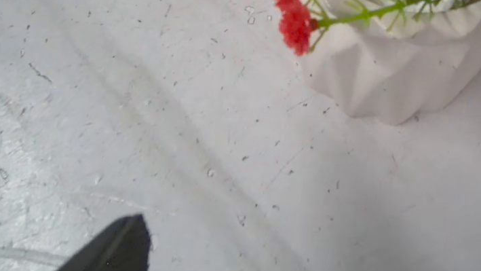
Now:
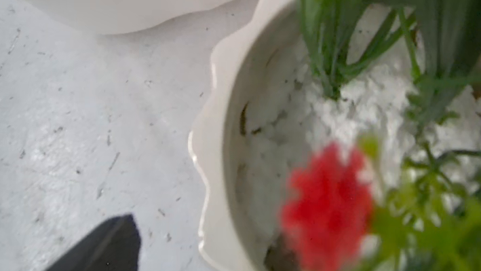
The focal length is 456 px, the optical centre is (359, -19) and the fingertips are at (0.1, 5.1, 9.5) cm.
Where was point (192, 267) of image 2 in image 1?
[246, 72]
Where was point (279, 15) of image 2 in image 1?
out of view
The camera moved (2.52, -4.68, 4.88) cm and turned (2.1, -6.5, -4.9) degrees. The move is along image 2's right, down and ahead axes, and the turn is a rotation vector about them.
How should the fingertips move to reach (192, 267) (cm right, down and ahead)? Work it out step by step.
Match in image 1: (246, 72)
Lens distortion: small
With the camera's turn undone = (246, 72) rotated by (-2.1, 6.5, 4.9) degrees = (291, 80)
Parallax in y = 80 - 267 = -187 px
Pixels from centre = 80 - (-19) = 99 px
Depth = (focal length * move down - pixels from centre * move ahead) / parallax = (456 * (-4.68) - 99 * 4.88) / (-187) = (-2134.08 - 483.12) / (-187) = -2617.2 / (-187) = 14.0 cm
Right of the camera: about -5.1 cm
Down from the camera: about 8.2 cm
From the fingertips = (right, down, depth) - fingertips = (-5.1, 8.2, 14.0) - (0.1, 5.1, 9.5) = (-5.2, 3.1, 4.5) cm
Is that point where the fingertips would close? no
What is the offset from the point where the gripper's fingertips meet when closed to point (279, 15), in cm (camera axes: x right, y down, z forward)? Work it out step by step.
Match in image 1: out of view, so can't triangulate
Estimated depth: about 10.2 cm
Right of the camera = (x - centre x) * depth / focal length = (279 - 359) * 10.2 / 456 = -1.8 cm
Down from the camera = (y - centre y) * depth / focal length = (15 - (-19)) * 10.2 / 456 = 0.8 cm
From the fingertips = (right, down, depth) - fingertips = (-1.8, 0.8, 10.2) - (0.1, 5.1, 9.5) = (-1.9, -4.3, 0.7) cm
Is that point where the fingertips would close? no
